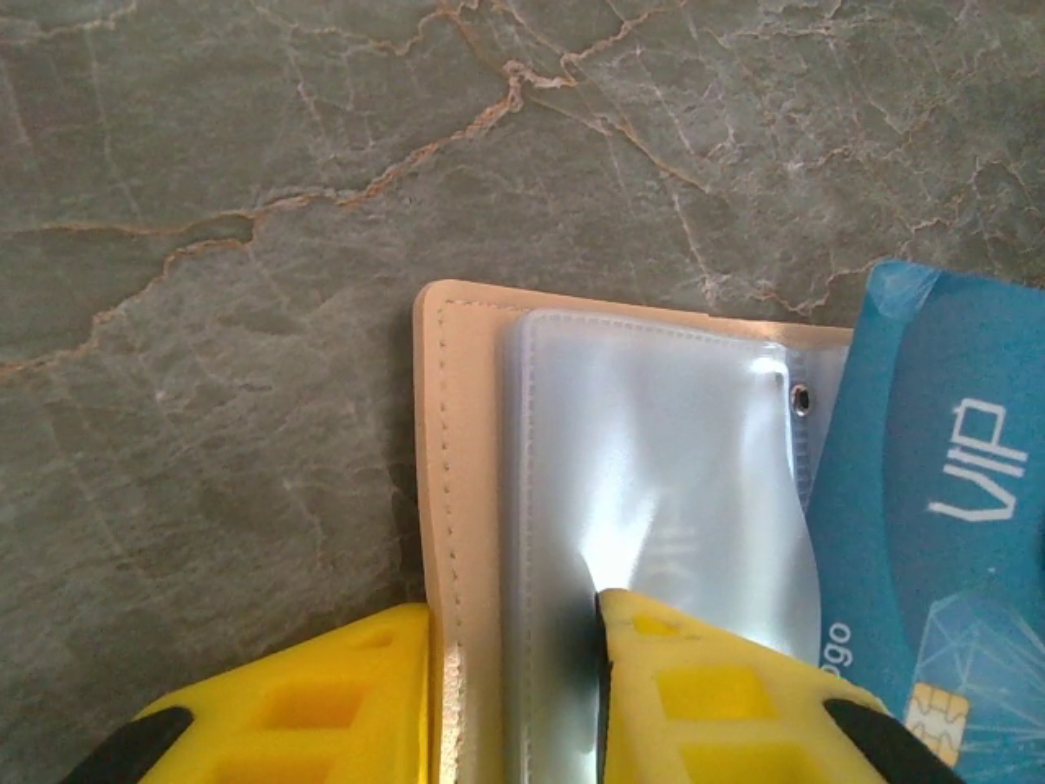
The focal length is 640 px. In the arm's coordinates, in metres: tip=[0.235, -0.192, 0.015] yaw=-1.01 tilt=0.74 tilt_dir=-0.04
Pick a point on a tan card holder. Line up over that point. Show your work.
Tan card holder: pixel (438, 490)
Going straight down, the gripper lands at: (522, 631)
Gap right in the picture ~ -0.012 m
Gap up in the picture ~ 0.020 m
Picture right, in the arm's axes = (cos(yaw), sin(yaw)) = (cos(-1.01), sin(-1.01)) = (0.532, -0.847)
Picture up, in the arm's axes = (-sin(yaw), cos(yaw)) = (0.847, 0.532)
Move = gap right * picture right + gap up * picture up = -0.012 * (0.532, -0.847) + 0.020 * (0.847, 0.532) = (0.011, 0.021) m
Target = tip + move = (0.235, -0.192) + (0.011, 0.021) = (0.246, -0.171) m
Length of the move = sqrt(0.011**2 + 0.021**2) = 0.024 m
Lined up to begin with (within 0.02 m)? 0.024 >= 0.02, so no
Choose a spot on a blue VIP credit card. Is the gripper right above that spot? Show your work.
Blue VIP credit card: pixel (931, 539)
Going straight down, the gripper lands at: (522, 631)
Gap right in the picture ~ 0.064 m
Gap up in the picture ~ 0.010 m
Picture right, in the arm's axes = (cos(yaw), sin(yaw)) = (cos(-1.01), sin(-1.01)) = (0.532, -0.847)
Picture up, in the arm's axes = (-sin(yaw), cos(yaw)) = (0.847, 0.532)
Move = gap right * picture right + gap up * picture up = 0.064 * (0.532, -0.847) + 0.010 * (0.847, 0.532) = (0.043, -0.049) m
Target = tip + move = (0.235, -0.192) + (0.043, -0.049) = (0.278, -0.241) m
Length of the move = sqrt(0.043**2 + (-0.049)**2) = 0.065 m
Lined up (within 0.02 m)? 0.065 >= 0.02, so no
